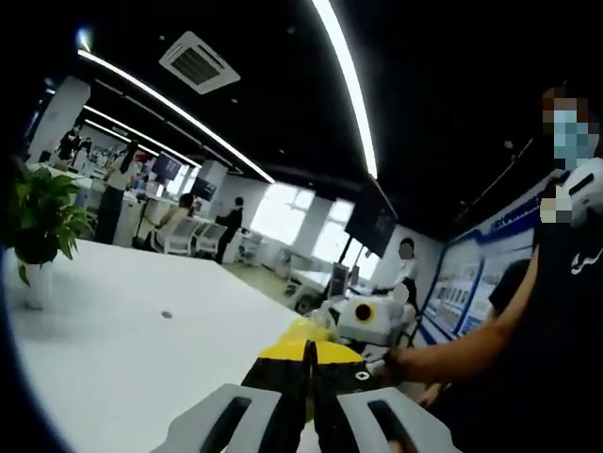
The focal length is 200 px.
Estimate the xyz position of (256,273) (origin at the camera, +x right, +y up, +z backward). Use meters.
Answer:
(-1.126, -0.601, -3.970)

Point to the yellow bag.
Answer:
(306, 327)

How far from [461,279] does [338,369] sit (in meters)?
3.06

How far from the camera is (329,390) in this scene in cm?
6.1

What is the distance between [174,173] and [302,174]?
272.1 cm

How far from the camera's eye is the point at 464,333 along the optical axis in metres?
1.51

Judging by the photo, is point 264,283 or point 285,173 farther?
point 285,173

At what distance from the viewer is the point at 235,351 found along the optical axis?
0.50 metres

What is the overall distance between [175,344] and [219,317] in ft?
0.86

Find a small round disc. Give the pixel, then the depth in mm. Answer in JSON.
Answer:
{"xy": [168, 314], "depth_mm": 481}

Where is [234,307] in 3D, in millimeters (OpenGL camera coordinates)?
(-335, -273, -789)

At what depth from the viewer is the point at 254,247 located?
450.3 centimetres

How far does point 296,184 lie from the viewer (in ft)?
17.18

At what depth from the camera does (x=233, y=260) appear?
3.87 meters

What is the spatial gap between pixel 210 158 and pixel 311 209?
11.666 feet

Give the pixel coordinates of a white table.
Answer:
[122,341]

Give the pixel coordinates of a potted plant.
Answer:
[38,226]

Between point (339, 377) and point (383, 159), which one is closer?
point (339, 377)

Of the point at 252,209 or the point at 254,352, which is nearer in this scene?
the point at 254,352

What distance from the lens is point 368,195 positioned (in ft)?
3.35

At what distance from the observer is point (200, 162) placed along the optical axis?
517.6cm
